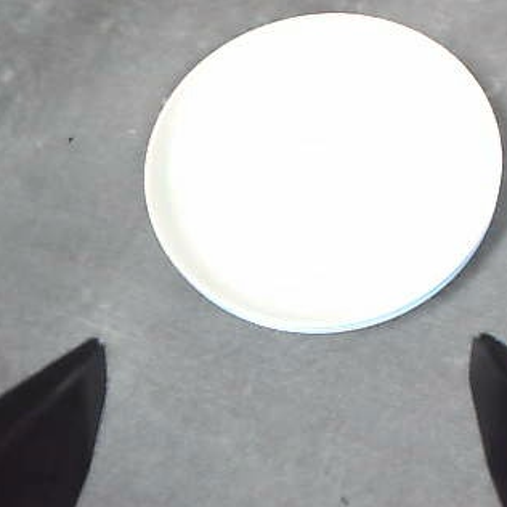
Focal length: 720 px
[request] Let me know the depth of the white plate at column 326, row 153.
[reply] approximately 442 mm
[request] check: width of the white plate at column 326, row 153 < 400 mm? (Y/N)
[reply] Y
